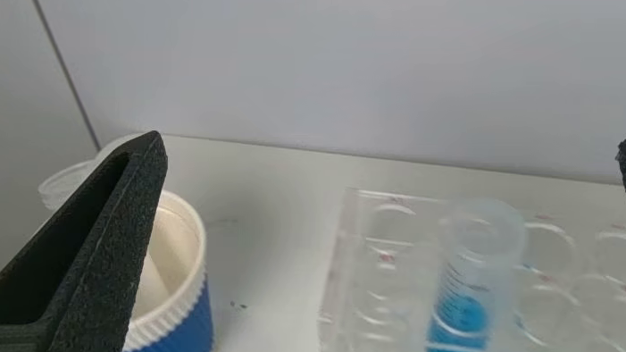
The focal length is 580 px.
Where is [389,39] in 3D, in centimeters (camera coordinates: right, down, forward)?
(4.8, -8.4, 35.1)

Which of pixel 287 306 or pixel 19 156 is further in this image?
pixel 19 156

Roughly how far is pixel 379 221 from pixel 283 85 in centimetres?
11.2

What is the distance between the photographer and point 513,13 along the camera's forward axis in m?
0.32

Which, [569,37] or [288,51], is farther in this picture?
[288,51]

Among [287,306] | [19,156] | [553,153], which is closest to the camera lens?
[287,306]

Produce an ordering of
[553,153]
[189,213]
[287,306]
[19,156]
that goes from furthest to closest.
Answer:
[19,156] > [553,153] > [287,306] > [189,213]

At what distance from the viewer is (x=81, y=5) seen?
14.73 inches

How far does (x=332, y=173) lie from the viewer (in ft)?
1.37

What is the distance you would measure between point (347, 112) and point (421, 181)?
0.07 metres

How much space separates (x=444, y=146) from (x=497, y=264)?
0.334ft

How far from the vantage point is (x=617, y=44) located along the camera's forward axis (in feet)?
1.06

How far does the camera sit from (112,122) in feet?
1.48

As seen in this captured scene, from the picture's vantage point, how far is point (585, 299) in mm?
323

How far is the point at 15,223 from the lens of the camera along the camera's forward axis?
23.64 inches

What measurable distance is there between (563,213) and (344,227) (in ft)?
0.48

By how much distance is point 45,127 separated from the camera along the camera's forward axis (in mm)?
479

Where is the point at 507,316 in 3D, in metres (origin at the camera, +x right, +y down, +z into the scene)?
(0.109, 0.079, 0.318)

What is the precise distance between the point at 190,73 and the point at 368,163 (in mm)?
140

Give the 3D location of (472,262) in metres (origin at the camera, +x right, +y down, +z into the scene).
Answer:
(0.094, 0.050, 0.335)

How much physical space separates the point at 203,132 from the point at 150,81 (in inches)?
2.16

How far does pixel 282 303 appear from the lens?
1.149 feet

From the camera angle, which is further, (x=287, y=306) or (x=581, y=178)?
(x=581, y=178)
